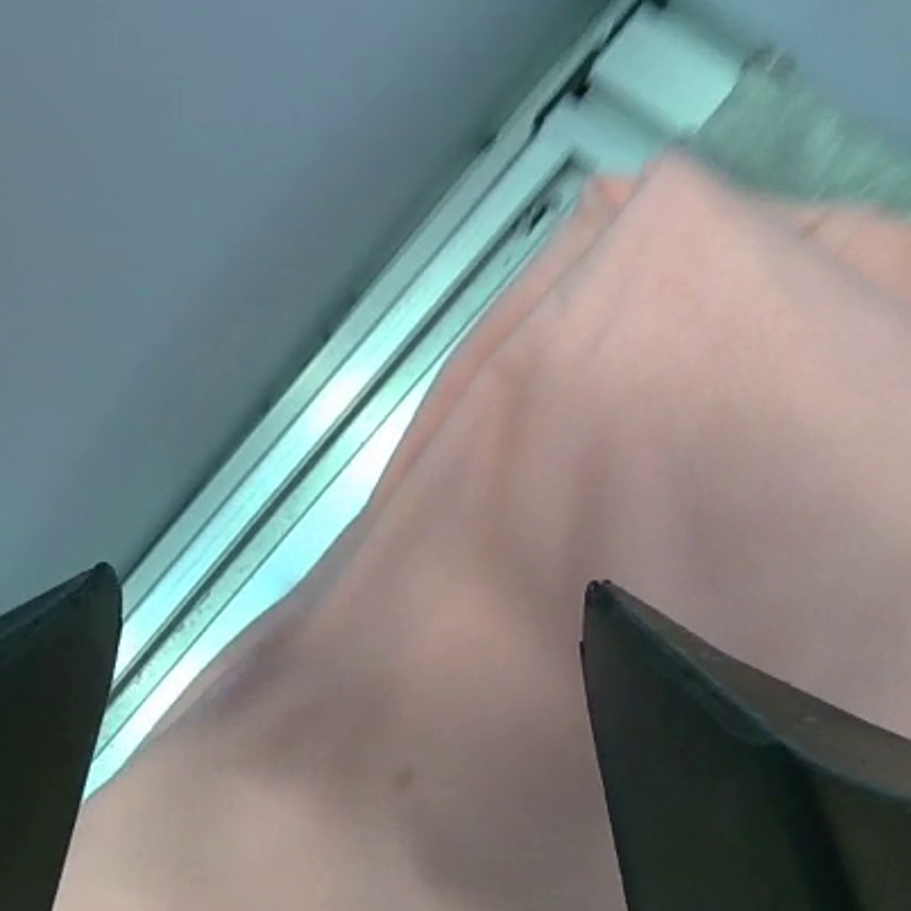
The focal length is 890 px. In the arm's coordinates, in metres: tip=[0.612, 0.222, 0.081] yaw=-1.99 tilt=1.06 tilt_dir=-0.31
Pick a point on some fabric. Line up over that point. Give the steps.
Fabric: pixel (803, 424)
Spot straight below the gripper: (406, 610)
Gap right in the image ≈ 0.086 m
Gap up in the image ≈ 0.040 m
Image right, in the arm's axes = (cos(yaw), sin(yaw)) = (cos(-1.99), sin(-1.99)) = (-0.407, -0.913)
Image up, in the arm's axes = (-sin(yaw), cos(yaw)) = (0.913, -0.407)
Move = gap right * image right + gap up * image up = 0.086 * (-0.407, -0.913) + 0.040 * (0.913, -0.407) = (0.002, -0.095) m
Goal = tip + move = (0.612, 0.222) + (0.002, -0.095) = (0.614, 0.127) m
Distance to move = sqrt(0.002^2 + (-0.095)^2) = 0.095 m
Lined up before the move (within 0.02 m)? 0.095 >= 0.02, so no
